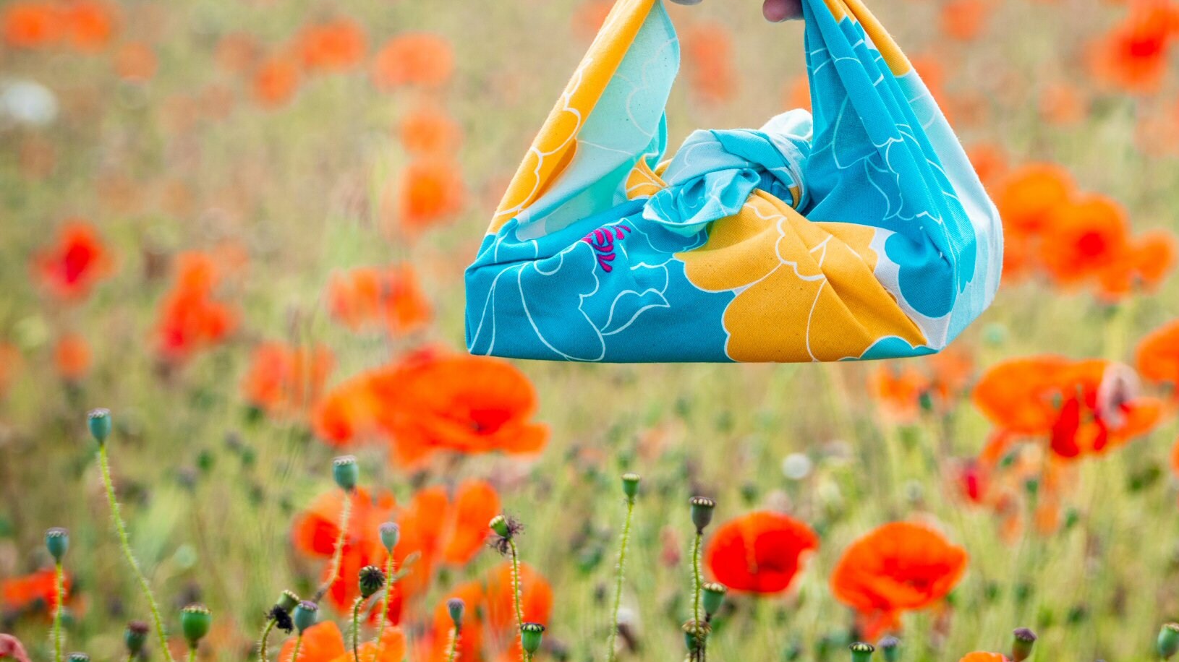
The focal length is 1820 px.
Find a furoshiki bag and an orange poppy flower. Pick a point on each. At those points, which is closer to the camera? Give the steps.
Furoshiki bag: at (739, 204), depth ≈ 65.7 cm
Orange poppy flower: at (434, 407), depth ≈ 73.6 cm
Depths: 65.7 < 73.6
Closer to the camera: furoshiki bag
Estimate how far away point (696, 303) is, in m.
0.64
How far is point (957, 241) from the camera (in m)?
0.65
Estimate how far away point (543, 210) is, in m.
0.67
